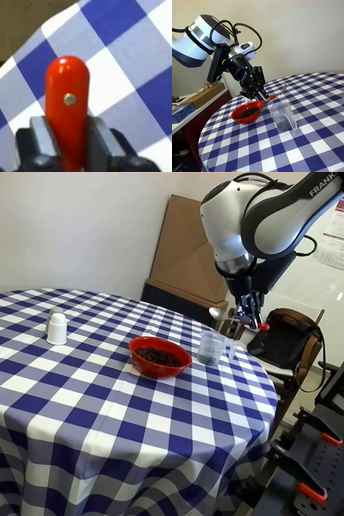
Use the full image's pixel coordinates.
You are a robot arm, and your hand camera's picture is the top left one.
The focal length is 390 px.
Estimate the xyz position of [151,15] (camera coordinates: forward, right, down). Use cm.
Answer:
(33.4, 5.0, -5.6)

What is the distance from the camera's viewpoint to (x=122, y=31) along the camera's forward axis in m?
0.34

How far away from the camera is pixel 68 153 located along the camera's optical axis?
169mm

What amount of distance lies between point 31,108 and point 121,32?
0.11 m

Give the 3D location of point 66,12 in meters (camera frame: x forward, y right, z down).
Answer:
(0.373, -0.018, -0.068)

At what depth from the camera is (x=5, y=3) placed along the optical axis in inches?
53.28

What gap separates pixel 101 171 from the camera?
0.495 feet

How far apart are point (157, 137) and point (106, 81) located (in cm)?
6.2

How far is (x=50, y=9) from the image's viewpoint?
4.151 ft

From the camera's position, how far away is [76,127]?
6.60 inches

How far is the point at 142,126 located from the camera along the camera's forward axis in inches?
13.12

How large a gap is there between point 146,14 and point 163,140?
0.10 metres

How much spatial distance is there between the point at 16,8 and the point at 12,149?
1.01 metres

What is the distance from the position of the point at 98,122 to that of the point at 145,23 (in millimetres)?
183

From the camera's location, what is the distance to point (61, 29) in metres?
0.37

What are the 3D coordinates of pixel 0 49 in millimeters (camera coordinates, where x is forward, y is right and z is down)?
(1353, -296, -128)

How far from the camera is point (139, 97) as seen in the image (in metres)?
0.34
